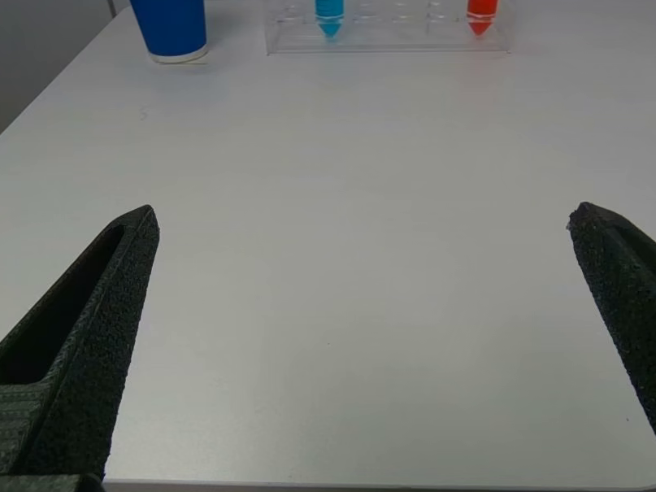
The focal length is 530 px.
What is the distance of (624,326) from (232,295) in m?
0.218

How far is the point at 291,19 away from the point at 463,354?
1.385 feet

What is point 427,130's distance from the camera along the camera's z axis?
40.7cm

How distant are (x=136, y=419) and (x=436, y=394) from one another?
135 mm

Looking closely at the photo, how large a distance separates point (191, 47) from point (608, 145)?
0.383 meters

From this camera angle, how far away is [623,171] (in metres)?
0.358

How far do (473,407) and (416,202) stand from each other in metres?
0.148

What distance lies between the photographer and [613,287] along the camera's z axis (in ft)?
0.339

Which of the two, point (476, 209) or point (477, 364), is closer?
point (477, 364)

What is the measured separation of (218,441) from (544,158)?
29.0 cm

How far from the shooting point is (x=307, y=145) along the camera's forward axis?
0.397 m

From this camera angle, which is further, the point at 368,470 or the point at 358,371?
the point at 358,371

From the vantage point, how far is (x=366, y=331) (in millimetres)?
266

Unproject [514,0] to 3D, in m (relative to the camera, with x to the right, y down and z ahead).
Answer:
(0.215, -0.282, 0.594)

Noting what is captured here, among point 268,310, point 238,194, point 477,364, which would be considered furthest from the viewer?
point 238,194

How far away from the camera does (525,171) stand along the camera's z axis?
1.188ft

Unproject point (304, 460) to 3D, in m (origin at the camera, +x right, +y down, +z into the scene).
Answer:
(-0.010, 0.089, 0.218)

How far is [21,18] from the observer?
2.371ft

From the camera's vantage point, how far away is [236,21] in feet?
1.970

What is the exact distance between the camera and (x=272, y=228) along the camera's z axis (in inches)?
12.89

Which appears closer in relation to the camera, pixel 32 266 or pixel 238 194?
pixel 32 266

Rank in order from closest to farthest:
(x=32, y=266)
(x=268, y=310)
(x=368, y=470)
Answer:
(x=368, y=470), (x=268, y=310), (x=32, y=266)

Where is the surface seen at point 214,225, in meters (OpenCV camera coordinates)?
(-0.072, -0.013, 0.332)
